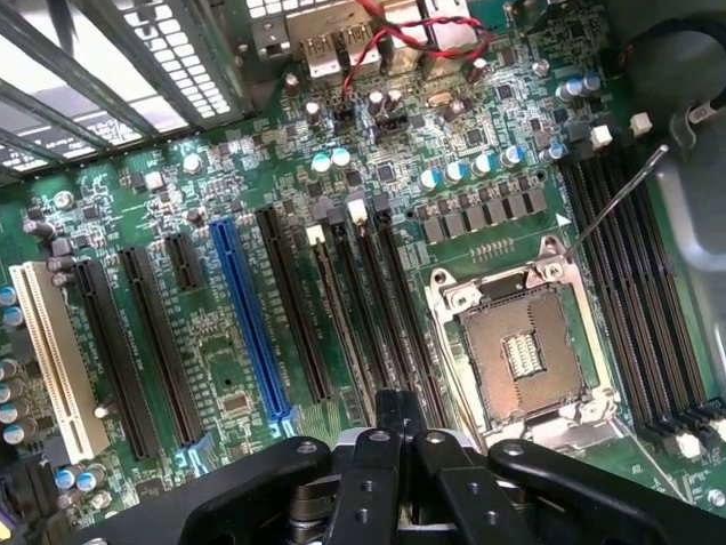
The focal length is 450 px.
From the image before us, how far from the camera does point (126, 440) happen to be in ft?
0.654

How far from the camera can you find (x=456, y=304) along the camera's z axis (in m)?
0.205

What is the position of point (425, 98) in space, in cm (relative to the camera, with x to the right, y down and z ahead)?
(2.9, -8.2, 21.2)

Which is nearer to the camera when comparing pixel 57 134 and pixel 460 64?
pixel 57 134

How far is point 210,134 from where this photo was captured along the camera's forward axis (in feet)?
0.669

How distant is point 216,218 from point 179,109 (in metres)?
0.049

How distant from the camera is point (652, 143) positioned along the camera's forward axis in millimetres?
216

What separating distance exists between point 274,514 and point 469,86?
0.644 feet

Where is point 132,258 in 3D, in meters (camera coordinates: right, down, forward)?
(-0.098, -0.006, 0.190)

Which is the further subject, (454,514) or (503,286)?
(503,286)

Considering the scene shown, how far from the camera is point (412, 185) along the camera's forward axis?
21.1cm

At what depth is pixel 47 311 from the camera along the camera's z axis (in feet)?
0.602

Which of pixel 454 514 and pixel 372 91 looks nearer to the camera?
pixel 454 514

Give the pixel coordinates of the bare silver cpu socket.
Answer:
(517, 352)

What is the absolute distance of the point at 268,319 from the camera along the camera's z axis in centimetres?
20.5

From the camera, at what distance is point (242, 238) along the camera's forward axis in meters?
0.205

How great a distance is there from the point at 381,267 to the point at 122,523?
150mm

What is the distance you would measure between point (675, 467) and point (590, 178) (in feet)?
0.488
